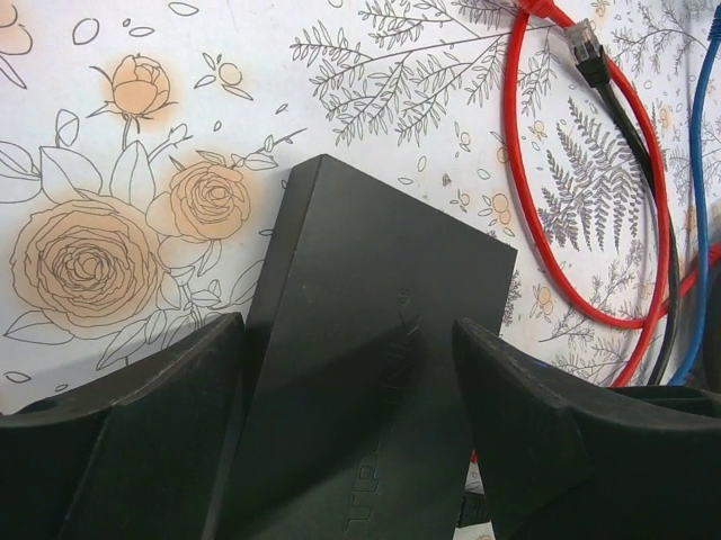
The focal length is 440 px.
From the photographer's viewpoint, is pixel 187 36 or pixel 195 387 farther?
pixel 187 36

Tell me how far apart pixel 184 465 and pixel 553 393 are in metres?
0.080

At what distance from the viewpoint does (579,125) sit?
0.832ft

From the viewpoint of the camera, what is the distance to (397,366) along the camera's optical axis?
0.155 metres

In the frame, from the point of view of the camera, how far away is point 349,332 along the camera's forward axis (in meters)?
0.145

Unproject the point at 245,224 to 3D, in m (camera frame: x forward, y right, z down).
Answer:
(0.154, -0.037, -0.017)

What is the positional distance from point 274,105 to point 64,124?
0.217 feet

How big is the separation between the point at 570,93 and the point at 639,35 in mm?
92

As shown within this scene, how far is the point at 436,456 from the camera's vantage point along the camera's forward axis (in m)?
0.166

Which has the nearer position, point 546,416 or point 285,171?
point 546,416

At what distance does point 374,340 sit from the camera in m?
0.150

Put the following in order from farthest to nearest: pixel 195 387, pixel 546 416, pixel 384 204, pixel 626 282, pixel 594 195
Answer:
pixel 626 282 → pixel 594 195 → pixel 384 204 → pixel 195 387 → pixel 546 416

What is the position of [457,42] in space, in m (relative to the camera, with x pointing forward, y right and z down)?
(0.203, 0.049, -0.108)

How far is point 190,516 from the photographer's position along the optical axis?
0.104 m

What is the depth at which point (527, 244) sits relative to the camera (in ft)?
0.761

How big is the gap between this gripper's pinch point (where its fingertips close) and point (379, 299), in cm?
1.4

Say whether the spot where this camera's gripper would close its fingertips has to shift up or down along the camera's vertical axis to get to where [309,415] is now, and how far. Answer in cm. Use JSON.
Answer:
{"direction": "down", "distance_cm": 2.6}

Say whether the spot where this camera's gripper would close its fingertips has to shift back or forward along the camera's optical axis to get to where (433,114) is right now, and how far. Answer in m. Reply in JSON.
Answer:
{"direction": "forward", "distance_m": 0.047}

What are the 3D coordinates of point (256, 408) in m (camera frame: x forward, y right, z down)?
(0.128, -0.028, 0.039)

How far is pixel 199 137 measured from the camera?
0.476 feet

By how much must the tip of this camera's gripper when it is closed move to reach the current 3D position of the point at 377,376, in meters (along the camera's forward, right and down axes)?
(0.001, 0.010, 0.017)

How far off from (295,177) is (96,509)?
0.113m

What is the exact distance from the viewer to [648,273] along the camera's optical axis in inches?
11.73

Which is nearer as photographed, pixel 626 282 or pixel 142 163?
pixel 142 163

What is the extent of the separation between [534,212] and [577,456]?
179mm

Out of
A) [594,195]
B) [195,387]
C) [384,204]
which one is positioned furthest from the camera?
[594,195]

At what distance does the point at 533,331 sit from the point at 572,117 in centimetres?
12.4
